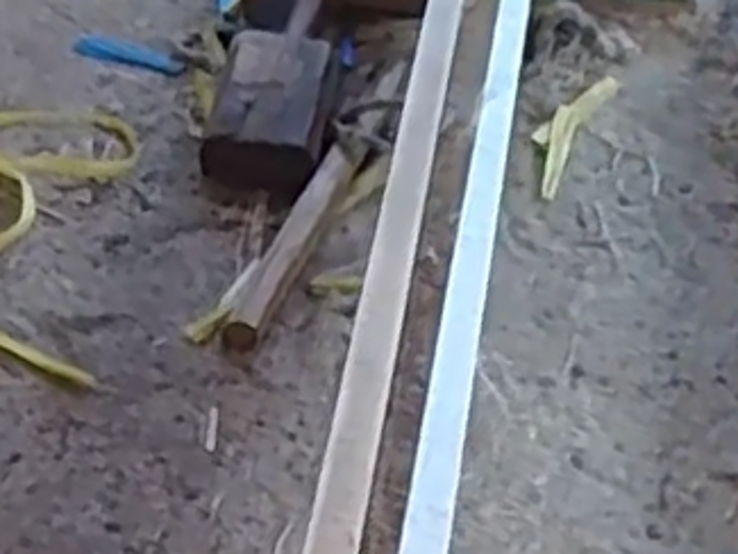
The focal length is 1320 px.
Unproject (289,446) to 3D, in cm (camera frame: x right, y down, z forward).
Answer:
(-6.8, 14.2, 112.2)

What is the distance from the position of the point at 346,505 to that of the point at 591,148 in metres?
0.717

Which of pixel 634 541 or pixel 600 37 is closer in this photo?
pixel 634 541

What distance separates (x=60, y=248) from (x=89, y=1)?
0.486 metres

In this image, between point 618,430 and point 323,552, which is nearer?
point 323,552

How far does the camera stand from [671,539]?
1.087m

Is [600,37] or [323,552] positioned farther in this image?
[600,37]

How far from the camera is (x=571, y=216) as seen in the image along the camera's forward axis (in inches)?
54.04

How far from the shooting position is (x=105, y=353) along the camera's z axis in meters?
1.180

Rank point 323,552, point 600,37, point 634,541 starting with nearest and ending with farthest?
1. point 323,552
2. point 634,541
3. point 600,37

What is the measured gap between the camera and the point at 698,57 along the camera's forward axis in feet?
4.972

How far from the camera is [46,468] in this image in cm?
108.8

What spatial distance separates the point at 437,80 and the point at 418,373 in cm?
33.2

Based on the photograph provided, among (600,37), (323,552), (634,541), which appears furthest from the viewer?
(600,37)

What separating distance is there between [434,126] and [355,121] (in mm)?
320

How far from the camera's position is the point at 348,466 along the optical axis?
2.794 ft

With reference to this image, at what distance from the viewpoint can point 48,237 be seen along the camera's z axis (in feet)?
4.220

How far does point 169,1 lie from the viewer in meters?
1.630

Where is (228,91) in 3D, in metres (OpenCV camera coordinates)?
(-0.152, -0.199, 1.401)

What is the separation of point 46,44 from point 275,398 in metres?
0.652

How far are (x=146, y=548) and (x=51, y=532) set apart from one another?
7.8 cm

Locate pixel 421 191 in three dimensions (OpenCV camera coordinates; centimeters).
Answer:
(4.0, -6.8, 105.0)

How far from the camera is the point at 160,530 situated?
104.8 cm
